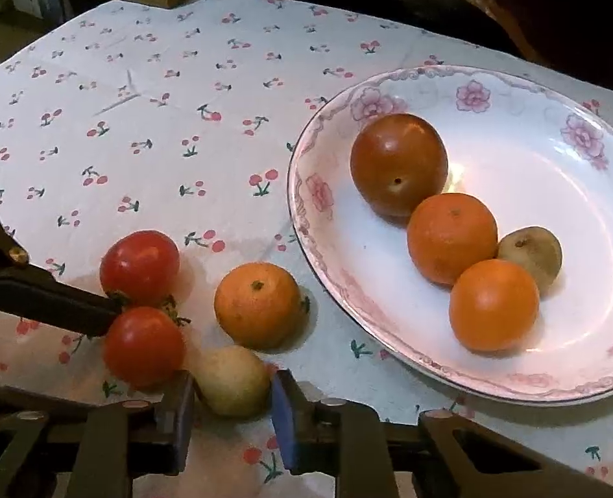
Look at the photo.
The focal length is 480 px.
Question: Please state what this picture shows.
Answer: The picture shows a dark gripper at a small yellowish fruit on a patterned tablecloth, with other round produce lying nearby and on a floral dish.

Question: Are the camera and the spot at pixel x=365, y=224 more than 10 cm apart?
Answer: yes

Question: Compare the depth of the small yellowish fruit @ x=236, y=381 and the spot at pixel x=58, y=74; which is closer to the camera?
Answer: The small yellowish fruit @ x=236, y=381 sits closer.

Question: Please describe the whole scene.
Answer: A table is covered with a pale cloth printed with small red cherries, and a white dish with pink flowers on it holds several round fruits in brownish, orange and yellowish tones. To the left of the dish, two red tomatoes, an orange fruit and a small yellowish fruit lie on the cloth. Dark gripper parts enter from the left and bottom edges, with two fingertips on either side of the yellowish fruit.

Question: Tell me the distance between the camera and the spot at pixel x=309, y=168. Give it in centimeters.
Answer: Depth: 19.5 cm.

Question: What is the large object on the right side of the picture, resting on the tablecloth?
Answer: It is a white plate with a pink floral border.

